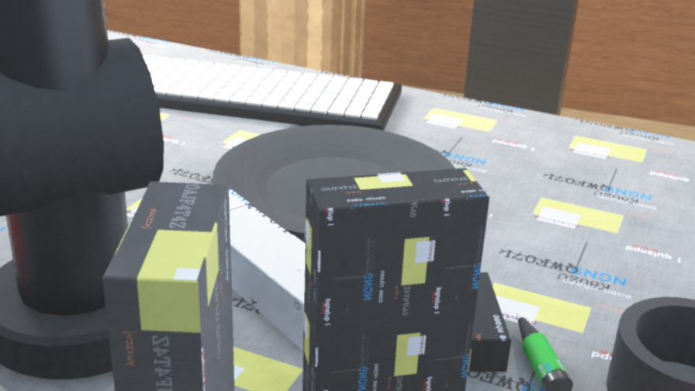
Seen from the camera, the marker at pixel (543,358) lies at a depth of 60.2 cm.
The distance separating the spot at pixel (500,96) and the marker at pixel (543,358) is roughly 148.7 cm.
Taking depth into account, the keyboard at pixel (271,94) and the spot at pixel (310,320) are 53.4 cm apart.
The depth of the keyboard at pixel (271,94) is 101.9 cm.
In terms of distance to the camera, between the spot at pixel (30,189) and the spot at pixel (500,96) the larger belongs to the spot at pixel (500,96).
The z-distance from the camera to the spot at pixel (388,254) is 49.5 cm.
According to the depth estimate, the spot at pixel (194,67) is 108.7 cm from the camera.
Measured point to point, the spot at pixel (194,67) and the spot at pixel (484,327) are 60.6 cm apart.
